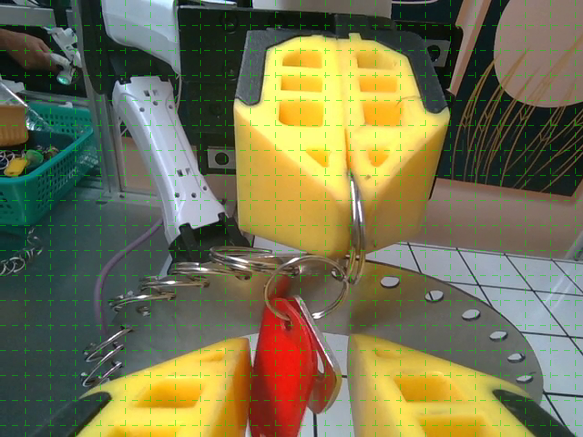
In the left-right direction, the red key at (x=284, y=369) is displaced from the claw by 0.4 centimeters left.
